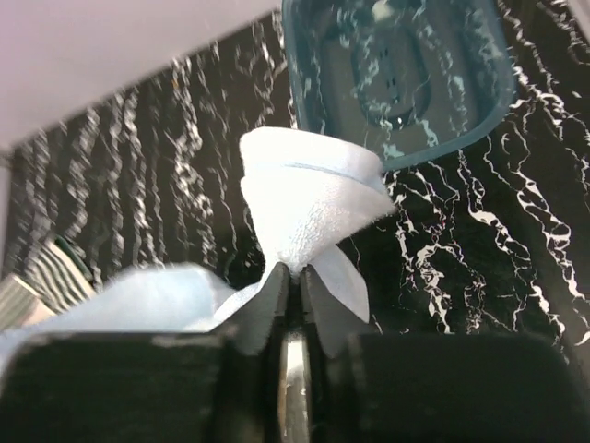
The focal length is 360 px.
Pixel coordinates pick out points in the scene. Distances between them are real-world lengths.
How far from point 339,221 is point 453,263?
1.062 ft

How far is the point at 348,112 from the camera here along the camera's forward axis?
53.6 centimetres

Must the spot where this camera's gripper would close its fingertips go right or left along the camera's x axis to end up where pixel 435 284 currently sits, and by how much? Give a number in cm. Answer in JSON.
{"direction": "right", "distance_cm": 16.7}

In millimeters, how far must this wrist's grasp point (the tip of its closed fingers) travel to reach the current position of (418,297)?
332

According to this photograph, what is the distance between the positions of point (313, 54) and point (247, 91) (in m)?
0.13

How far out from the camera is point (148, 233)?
0.63 m

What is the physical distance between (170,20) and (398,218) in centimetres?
52.6

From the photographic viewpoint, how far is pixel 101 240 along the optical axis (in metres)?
0.67

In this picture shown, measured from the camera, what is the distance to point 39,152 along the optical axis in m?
0.81

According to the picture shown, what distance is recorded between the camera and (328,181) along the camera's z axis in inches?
6.25

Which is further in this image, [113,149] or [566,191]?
[113,149]

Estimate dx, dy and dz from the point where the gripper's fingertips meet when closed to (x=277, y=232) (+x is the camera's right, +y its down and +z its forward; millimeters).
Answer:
(-7, -17, 2)

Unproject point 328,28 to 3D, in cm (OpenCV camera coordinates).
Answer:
(4.9, -32.3, 58.7)

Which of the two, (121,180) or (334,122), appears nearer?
(334,122)

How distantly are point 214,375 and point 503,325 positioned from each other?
444 millimetres

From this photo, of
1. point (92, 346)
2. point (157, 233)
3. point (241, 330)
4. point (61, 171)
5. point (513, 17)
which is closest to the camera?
point (92, 346)

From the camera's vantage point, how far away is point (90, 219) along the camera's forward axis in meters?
0.69

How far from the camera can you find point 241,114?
613 millimetres

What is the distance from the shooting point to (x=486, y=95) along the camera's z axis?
46.5 cm

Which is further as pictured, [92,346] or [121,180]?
[121,180]

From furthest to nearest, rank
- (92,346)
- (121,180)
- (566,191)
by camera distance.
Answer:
(121,180) > (566,191) > (92,346)

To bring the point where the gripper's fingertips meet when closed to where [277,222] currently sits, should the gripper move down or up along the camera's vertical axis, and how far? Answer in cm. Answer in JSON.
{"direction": "up", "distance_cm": 2.0}

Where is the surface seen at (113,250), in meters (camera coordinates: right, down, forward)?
(-0.335, 0.045, 0.651)

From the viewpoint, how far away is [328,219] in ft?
0.51

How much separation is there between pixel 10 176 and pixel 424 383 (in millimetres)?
1065

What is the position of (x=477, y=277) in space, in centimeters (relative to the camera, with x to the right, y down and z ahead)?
(20.8, 6.0, 41.9)

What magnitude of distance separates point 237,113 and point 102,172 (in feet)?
1.03
